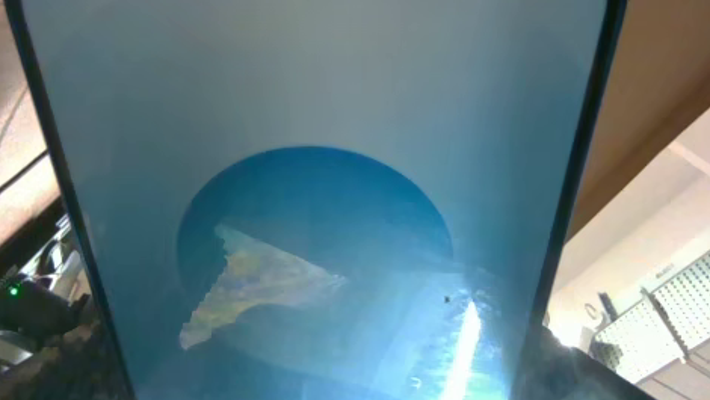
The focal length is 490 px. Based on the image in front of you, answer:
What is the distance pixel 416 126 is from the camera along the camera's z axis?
6.8 cm

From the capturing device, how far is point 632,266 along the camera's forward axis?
8.446 ft

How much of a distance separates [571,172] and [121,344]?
7.9 cm

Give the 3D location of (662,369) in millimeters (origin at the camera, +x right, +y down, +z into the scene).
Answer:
(1379, 757, 2292)

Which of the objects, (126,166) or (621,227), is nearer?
(126,166)

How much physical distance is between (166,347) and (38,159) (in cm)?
46.7

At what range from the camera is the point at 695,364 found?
2.25 m

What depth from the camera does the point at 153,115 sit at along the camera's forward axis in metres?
0.07

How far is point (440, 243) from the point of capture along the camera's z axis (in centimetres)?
7.8

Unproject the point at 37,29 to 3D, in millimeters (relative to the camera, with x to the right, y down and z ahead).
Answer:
(-42, -22, 61)

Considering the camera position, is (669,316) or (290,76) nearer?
(290,76)

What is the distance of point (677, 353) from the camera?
88.33 inches

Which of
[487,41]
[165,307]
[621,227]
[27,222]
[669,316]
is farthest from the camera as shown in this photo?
[621,227]

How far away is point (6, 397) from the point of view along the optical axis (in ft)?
0.20

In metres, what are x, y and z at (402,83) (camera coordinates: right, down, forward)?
(0.006, -0.016, 0.066)

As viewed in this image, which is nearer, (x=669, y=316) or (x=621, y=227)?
(x=669, y=316)

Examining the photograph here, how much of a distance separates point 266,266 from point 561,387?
51mm

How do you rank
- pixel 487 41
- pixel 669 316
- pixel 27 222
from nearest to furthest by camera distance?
1. pixel 487 41
2. pixel 27 222
3. pixel 669 316

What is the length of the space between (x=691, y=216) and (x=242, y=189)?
282.7 cm

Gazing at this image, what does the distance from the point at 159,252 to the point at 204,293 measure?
1.0 cm

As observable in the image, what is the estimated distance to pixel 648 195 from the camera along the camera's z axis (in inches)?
97.82

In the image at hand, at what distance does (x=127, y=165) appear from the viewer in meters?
0.07

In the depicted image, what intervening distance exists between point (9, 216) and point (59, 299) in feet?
0.34
